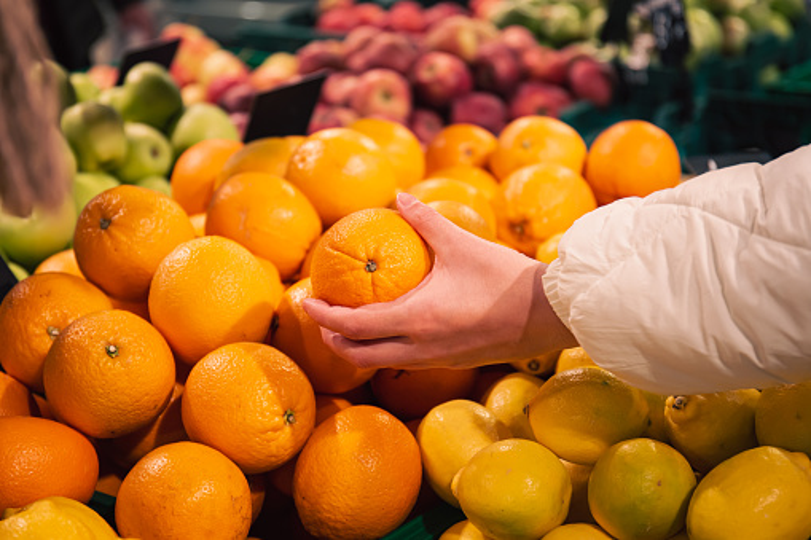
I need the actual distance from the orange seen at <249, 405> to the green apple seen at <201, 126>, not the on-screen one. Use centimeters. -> That's roughly 53.7 cm.
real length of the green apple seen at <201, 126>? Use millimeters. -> I'd put the green apple seen at <201, 126> at 65 mm.
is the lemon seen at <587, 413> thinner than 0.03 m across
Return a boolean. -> false
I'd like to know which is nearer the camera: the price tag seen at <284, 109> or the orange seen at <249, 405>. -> The orange is closest.
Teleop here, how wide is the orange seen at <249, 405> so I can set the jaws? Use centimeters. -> It measures about 8.5 cm.
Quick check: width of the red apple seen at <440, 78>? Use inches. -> Approximately 2.9 in.
